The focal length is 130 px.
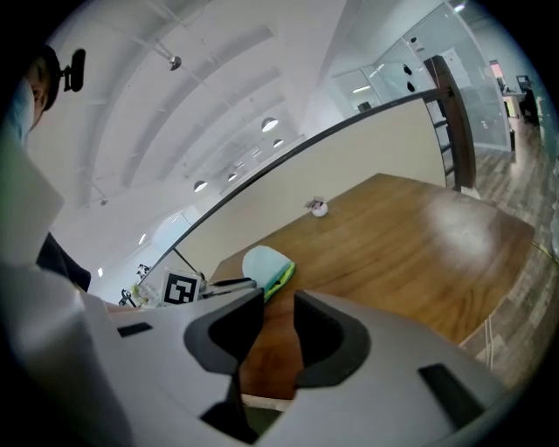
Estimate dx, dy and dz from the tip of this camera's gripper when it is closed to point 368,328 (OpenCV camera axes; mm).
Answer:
(48, -3, -61)

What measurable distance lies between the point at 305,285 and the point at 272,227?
40.6 cm

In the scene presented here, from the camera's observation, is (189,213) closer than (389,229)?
No

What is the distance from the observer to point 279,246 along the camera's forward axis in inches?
19.95

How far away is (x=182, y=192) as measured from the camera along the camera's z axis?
4376 millimetres

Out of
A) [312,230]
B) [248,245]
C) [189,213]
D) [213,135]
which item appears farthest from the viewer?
[189,213]

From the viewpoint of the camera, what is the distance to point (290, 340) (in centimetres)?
18.5

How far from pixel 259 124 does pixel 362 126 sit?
4.678 meters

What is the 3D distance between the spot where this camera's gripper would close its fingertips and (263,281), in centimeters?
23.9

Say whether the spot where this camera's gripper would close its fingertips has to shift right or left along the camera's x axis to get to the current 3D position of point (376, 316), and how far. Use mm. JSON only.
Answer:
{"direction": "right", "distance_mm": 59}

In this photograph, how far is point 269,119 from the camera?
3.193 m

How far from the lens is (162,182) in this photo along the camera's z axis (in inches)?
144.80

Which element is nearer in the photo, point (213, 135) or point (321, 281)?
point (321, 281)

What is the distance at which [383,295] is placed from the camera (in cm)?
16.1

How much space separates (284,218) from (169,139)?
4.263 metres

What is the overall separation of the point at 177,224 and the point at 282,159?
5.608m

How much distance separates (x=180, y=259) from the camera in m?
0.802

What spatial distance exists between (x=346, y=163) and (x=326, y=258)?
1.465 feet

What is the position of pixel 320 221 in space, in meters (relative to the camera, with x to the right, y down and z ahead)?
(0.147, -0.007, 0.484)

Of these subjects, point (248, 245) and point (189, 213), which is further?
point (189, 213)

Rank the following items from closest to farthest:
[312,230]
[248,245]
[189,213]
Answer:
[312,230]
[248,245]
[189,213]

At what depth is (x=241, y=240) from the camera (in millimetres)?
699

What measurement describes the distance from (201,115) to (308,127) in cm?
315.4

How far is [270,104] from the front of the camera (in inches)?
131.90

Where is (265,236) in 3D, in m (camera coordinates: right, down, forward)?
(-0.079, 0.067, 0.679)

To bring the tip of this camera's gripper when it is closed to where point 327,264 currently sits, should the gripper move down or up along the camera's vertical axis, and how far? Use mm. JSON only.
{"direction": "down", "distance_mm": 44}

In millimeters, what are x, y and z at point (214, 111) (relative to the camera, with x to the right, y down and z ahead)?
(-1877, -3155, 2796)
